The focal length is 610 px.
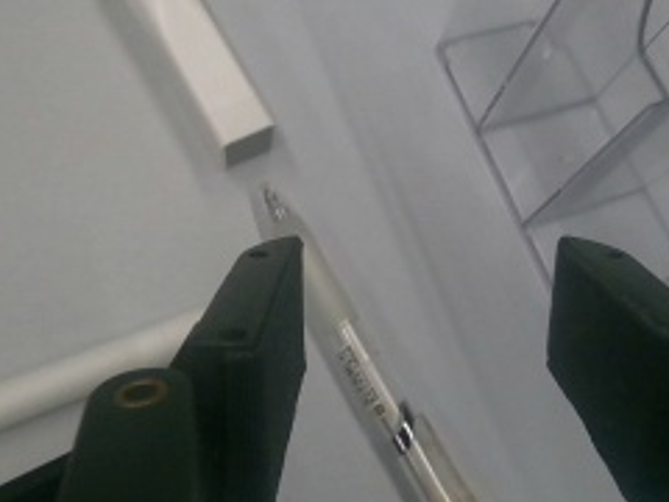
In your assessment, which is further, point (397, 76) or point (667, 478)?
point (397, 76)

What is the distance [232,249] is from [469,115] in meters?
0.102

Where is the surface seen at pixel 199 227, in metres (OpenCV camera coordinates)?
(-0.044, -0.008, 0.201)

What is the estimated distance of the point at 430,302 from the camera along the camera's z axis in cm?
20.3

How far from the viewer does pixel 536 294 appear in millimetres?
210

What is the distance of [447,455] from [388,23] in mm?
164

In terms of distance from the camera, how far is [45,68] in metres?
0.212

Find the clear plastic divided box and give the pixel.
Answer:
(667,79)

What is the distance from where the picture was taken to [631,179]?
0.153 metres

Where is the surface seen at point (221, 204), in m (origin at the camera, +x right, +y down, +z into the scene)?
(-0.037, -0.015, 0.204)

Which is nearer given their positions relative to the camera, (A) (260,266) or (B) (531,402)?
(A) (260,266)

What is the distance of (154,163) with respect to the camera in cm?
20.6

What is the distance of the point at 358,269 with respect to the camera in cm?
20.3

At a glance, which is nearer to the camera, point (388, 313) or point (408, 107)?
point (388, 313)

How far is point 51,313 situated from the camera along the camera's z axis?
0.607ft

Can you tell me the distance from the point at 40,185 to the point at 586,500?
20.1 cm

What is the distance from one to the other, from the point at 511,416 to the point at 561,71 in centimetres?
10.8

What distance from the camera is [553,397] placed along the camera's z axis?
19.8cm
